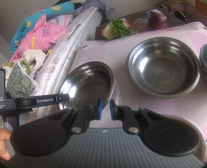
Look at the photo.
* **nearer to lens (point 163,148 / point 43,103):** Point 163,148
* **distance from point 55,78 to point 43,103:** 30cm
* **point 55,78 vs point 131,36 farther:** Point 55,78
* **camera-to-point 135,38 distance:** 32cm
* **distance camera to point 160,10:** 48cm
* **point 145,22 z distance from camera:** 45cm
